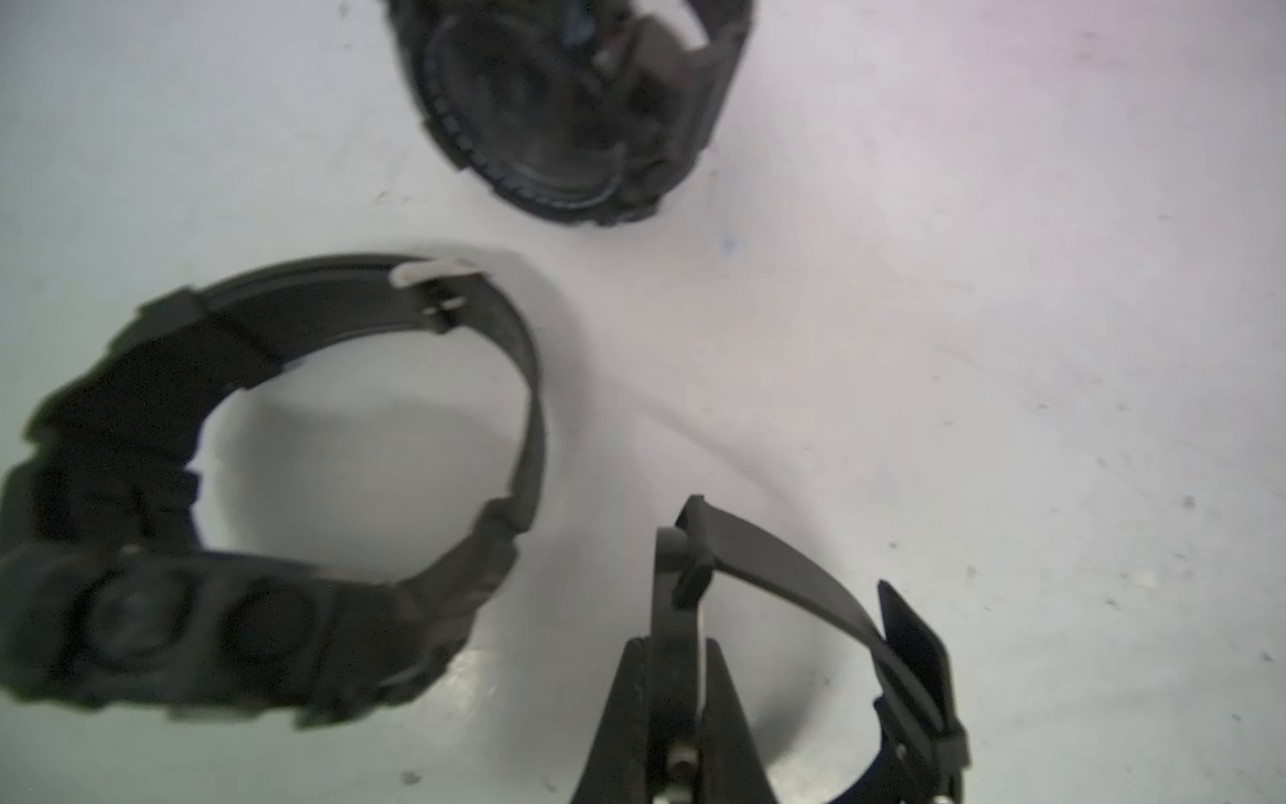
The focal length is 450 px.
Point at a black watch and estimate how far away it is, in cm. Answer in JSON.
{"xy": [140, 618], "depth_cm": 5.9}
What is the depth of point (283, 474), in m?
0.09
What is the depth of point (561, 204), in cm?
9.5
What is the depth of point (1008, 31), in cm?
13.6
